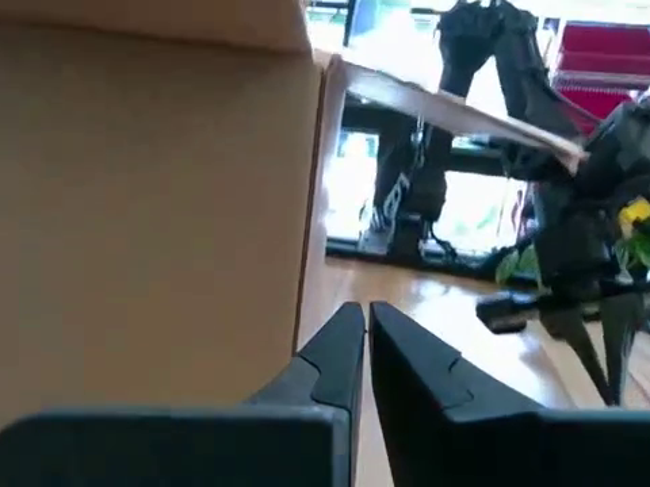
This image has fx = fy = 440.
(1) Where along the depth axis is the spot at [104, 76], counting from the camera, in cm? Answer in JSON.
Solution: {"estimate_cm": 18.2}
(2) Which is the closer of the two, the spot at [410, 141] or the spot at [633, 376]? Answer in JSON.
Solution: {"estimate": "spot at [633, 376]"}
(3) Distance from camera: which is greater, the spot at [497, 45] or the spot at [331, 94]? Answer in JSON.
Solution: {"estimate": "spot at [497, 45]"}
